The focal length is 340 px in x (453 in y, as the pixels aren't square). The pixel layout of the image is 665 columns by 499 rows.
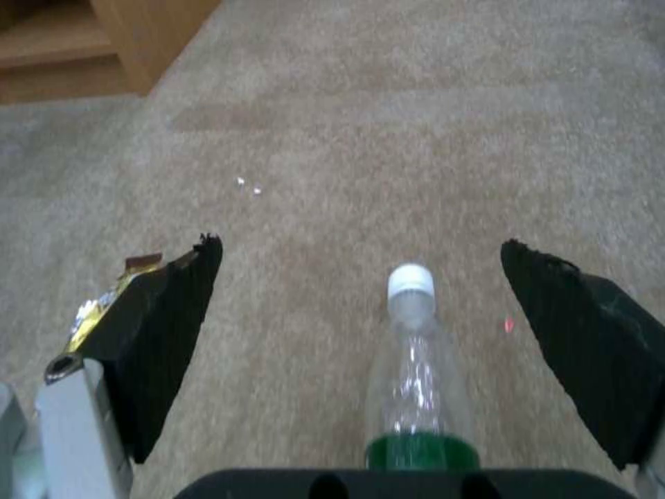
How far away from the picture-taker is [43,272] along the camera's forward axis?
0.370 meters

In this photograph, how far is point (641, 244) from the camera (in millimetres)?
251

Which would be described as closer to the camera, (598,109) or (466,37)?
(598,109)

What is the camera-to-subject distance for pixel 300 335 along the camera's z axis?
26.7 centimetres

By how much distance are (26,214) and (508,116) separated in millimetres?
592

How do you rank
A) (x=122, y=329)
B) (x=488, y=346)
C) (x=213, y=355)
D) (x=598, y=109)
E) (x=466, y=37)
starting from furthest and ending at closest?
(x=466, y=37)
(x=598, y=109)
(x=213, y=355)
(x=488, y=346)
(x=122, y=329)

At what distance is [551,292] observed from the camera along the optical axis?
99 millimetres

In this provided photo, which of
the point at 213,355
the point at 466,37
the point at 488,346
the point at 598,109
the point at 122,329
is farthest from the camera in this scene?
the point at 466,37

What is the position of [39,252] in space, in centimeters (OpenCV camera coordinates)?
(-34.2, 0.1, 39.1)

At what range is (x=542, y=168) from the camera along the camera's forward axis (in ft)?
1.007

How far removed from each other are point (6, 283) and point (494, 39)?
0.616 meters

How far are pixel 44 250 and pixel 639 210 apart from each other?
58.8cm

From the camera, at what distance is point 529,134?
0.333 metres

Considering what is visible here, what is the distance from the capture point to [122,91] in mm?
572

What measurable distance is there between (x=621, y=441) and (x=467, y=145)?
11.66 inches

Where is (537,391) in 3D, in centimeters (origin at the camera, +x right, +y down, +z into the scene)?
(12.8, 6.6, 21.3)

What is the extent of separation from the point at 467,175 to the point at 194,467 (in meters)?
0.289

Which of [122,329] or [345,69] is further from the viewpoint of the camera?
[345,69]

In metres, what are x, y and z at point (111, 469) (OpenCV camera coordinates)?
(-0.038, 0.028, 0.057)

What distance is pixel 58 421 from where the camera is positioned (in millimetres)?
60

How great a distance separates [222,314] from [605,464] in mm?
271

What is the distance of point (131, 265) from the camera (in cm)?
32.3

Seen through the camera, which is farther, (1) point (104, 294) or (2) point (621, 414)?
(1) point (104, 294)
